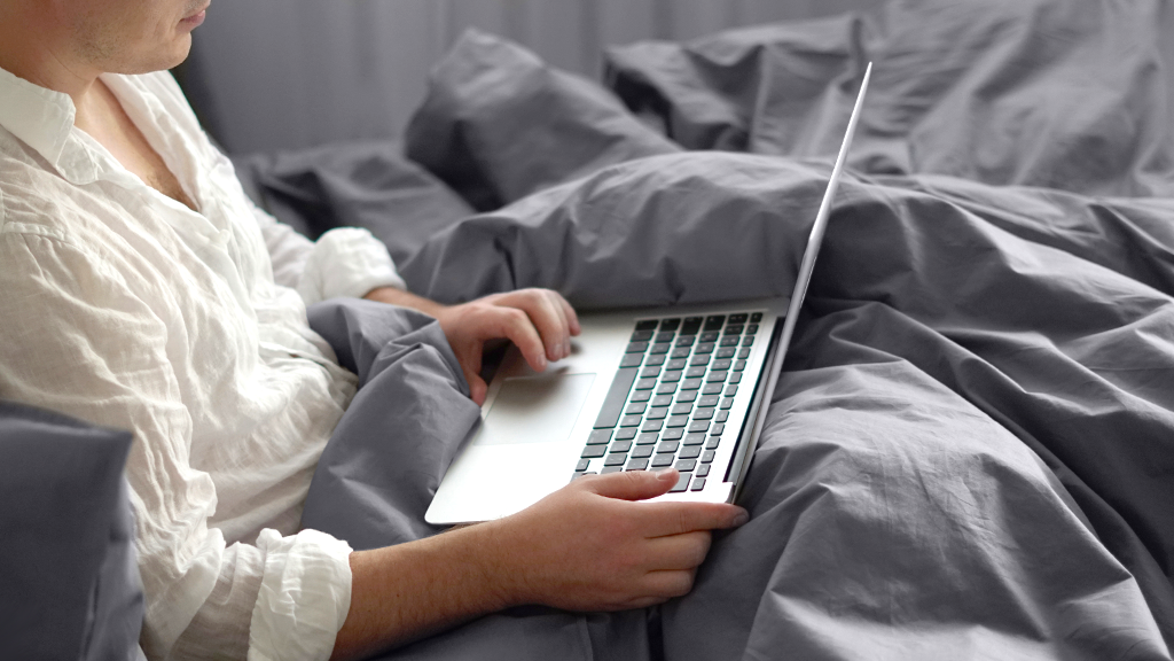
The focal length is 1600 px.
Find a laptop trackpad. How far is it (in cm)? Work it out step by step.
Position in the image: (535, 410)
Edge pixels: (478, 434), (594, 380)
Apparent size = sqrt((594 - 478)^2 + (434 - 380)^2) = 128 px
True size: about 9.1 cm
Distance = focal length * true size / apparent size = 1600 * 9.1 / 128 = 113.8 cm
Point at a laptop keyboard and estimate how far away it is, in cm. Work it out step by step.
Position in the image: (671, 396)
Edge pixels: (615, 472), (743, 312)
Apparent size = sqrt((743 - 615)^2 + (472 - 312)^2) = 205 px
True size: about 14.3 cm
Distance = focal length * true size / apparent size = 1600 * 14.3 / 205 = 111.6 cm
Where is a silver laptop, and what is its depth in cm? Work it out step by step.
Position in the image: (636, 398)
Edge pixels: (425, 515), (854, 131)
Apparent size = sqrt((854 - 425)^2 + (515 - 131)^2) = 576 px
True size: about 39.9 cm
Distance = focal length * true size / apparent size = 1600 * 39.9 / 576 = 110.8 cm
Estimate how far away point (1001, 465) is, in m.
0.953
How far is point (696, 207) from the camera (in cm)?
119.5
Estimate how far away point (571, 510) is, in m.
0.969
